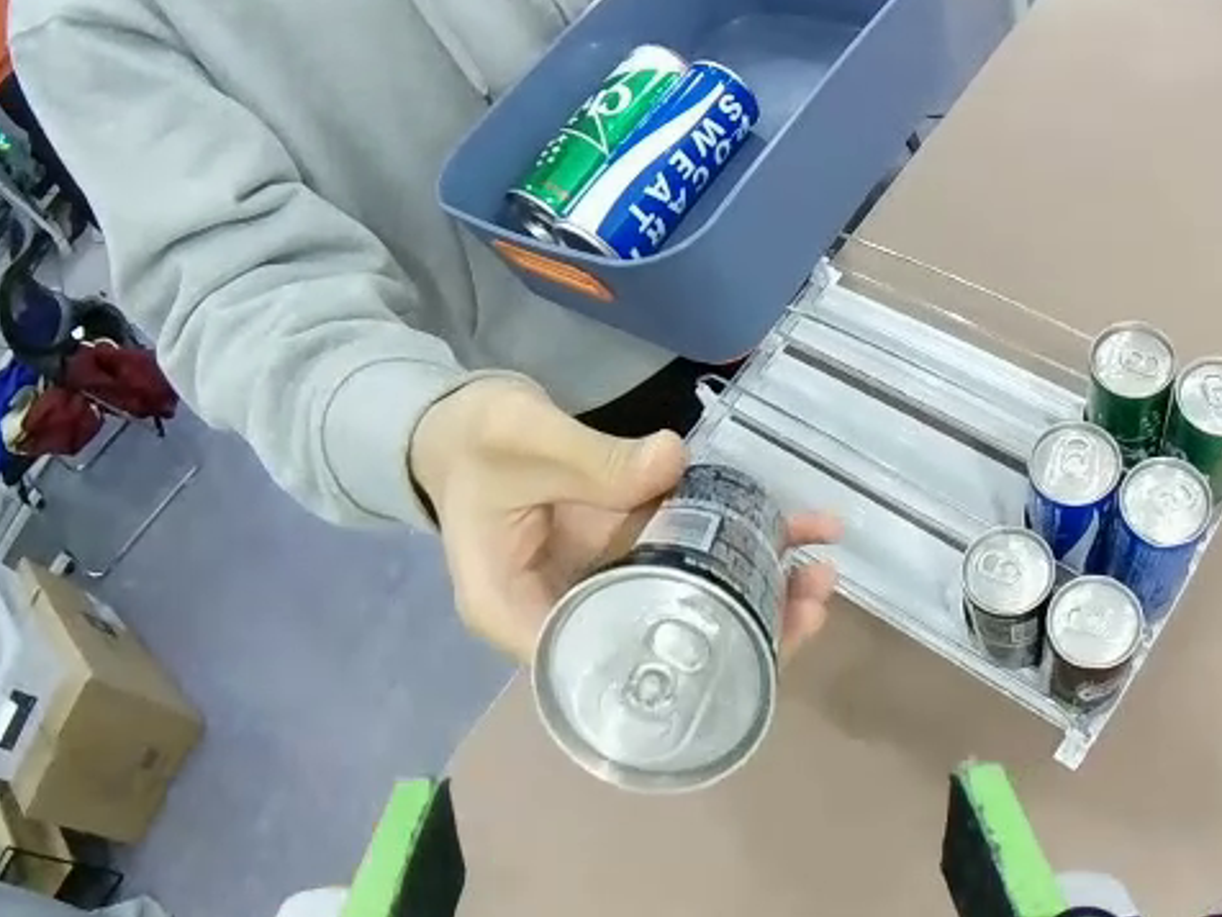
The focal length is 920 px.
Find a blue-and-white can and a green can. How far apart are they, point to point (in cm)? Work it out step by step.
Blue-and-white can: pixel (697, 127), depth ~ 47.5 cm
Green can: pixel (1130, 358), depth ~ 49.1 cm
Offset in the image plane ~ 27.8 cm
Depth offset = 49.1 - 47.5 = 1.6 cm
Straight-line distance = sqrt(offset in the image plane**2 + depth offset**2) = sqrt(27.8**2 + 1.6**2) = 27.8 cm
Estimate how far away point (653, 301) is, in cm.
42.5
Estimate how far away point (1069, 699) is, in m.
0.51
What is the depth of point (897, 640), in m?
0.61
